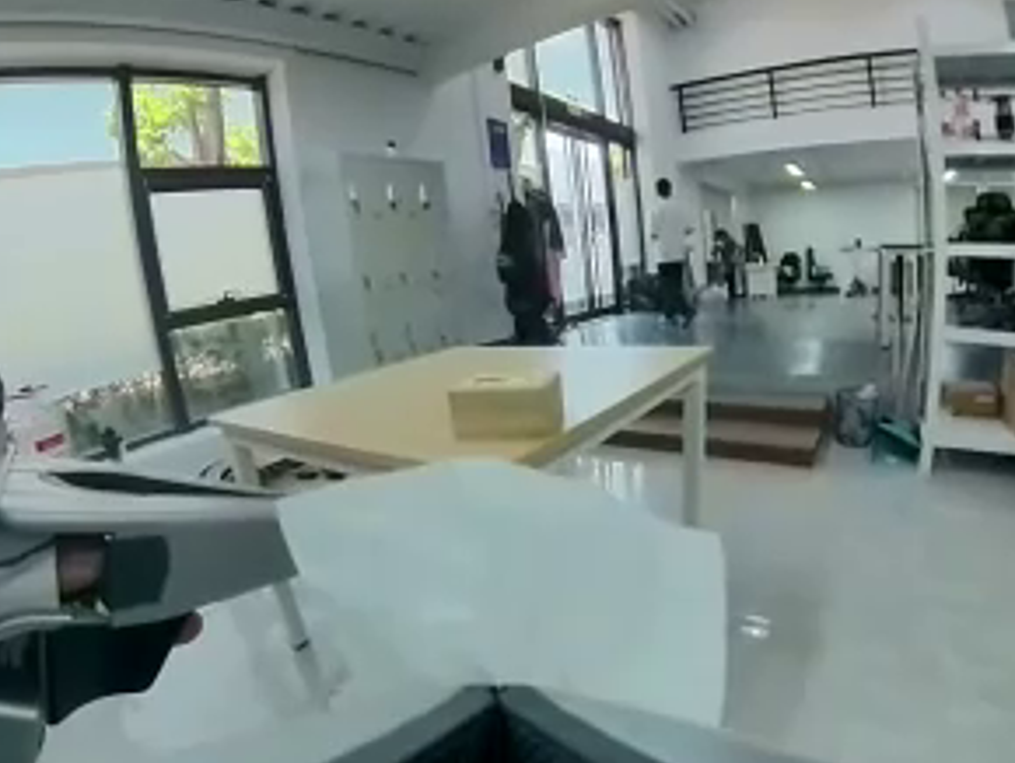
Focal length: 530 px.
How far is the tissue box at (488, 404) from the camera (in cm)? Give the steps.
Actual size ≈ 17.4 cm
Edges: (449, 404), (561, 404)
Apparent size = 561 - 449 = 112 px
Depth = focal length · actual size / apparent size = 530 · 17.4 / 112 = 82.3 cm
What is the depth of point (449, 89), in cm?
382.0
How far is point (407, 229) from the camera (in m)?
3.121
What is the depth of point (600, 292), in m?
5.712
